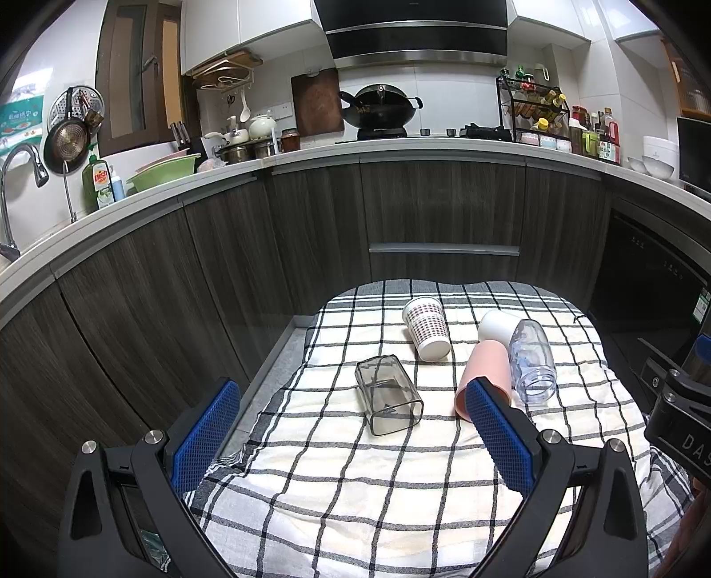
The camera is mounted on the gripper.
Input: Would you say point [133, 242] is behind point [184, 154], depth-wise, from the camera's view? Format: JSON
Output: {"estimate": false}
Input: Please determine how far apart point [318, 134] and point [279, 185] are. I need it in centimeters. Format: JSON
Output: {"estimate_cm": 60.4}
Input: Estimate how far point [133, 242] lies from point [184, 154] in the physical scene. I need it in centimeters. Format: JSON
Output: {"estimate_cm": 65.4}
